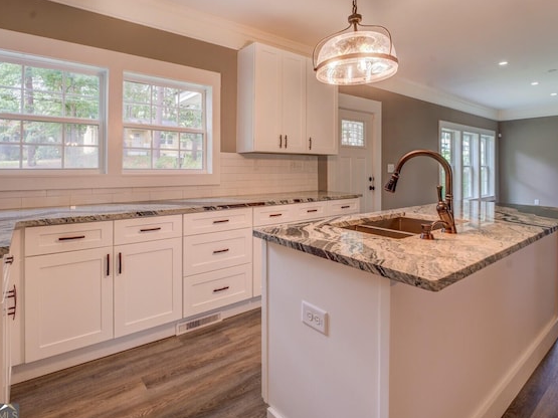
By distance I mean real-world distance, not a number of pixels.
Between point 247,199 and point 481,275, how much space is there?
1.98m

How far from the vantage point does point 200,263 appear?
8.61 feet

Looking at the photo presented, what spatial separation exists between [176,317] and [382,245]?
1.80 meters

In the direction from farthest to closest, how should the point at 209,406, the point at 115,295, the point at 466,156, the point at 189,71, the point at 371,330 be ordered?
the point at 466,156 > the point at 189,71 > the point at 115,295 > the point at 209,406 > the point at 371,330

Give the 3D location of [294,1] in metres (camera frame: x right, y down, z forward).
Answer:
(0.13, -1.75, 2.92)

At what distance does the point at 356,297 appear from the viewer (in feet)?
3.86

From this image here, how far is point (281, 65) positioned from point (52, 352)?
9.78 feet

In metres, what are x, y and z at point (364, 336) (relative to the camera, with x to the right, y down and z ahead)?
(0.29, 0.43, 1.16)

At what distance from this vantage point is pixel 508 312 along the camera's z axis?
1797mm

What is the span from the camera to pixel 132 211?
228 cm

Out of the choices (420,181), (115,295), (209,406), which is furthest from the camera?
(420,181)

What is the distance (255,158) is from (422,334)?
9.00 ft

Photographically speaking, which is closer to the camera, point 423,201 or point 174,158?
point 174,158

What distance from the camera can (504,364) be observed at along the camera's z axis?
1787mm

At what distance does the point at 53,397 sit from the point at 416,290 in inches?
76.9

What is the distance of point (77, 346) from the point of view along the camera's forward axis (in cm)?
211

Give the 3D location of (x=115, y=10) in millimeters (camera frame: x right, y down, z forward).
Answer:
(-1302, -1576, 2734)

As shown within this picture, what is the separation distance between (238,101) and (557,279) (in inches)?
120

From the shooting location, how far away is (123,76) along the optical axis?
2806 mm

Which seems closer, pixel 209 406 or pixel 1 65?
pixel 209 406

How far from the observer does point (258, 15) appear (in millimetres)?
3187

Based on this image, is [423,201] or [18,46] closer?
[18,46]

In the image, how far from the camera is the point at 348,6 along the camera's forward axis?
2968 mm
